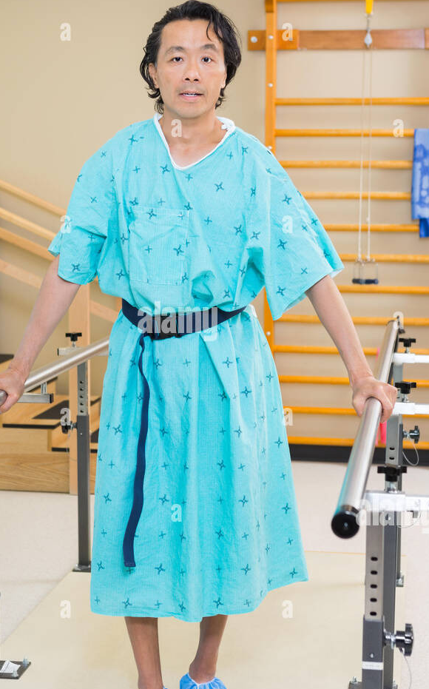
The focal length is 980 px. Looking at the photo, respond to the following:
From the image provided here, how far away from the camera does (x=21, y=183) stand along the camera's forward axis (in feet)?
15.4

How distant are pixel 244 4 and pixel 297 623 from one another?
2.97 meters

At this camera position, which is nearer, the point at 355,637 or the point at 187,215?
the point at 187,215

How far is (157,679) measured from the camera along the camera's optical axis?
2024 mm

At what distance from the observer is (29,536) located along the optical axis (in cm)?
344

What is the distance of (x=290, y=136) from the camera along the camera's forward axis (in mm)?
4469

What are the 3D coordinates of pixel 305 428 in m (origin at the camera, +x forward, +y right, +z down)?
(4.66, 0.43, 0.40)

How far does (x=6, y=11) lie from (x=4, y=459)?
2156mm

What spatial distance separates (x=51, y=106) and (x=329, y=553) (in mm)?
2580

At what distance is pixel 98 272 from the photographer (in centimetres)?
194

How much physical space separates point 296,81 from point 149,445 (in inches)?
119

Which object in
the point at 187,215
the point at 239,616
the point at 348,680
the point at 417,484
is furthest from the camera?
the point at 417,484

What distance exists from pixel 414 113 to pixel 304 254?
2873mm

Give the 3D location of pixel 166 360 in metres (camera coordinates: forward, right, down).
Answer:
(1.86, -0.09, 0.03)

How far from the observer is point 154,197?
1.82 m

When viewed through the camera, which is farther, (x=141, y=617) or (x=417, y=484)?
(x=417, y=484)

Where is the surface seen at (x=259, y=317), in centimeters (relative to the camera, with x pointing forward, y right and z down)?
(464, 22, -13)

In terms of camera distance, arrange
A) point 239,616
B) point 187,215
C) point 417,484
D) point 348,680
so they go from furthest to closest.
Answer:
1. point 417,484
2. point 239,616
3. point 348,680
4. point 187,215

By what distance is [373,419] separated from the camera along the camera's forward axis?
5.23 feet

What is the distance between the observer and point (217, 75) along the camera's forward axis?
5.98 feet

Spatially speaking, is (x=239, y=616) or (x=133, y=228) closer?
(x=133, y=228)

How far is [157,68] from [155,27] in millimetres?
83

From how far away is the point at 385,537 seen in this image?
211 cm
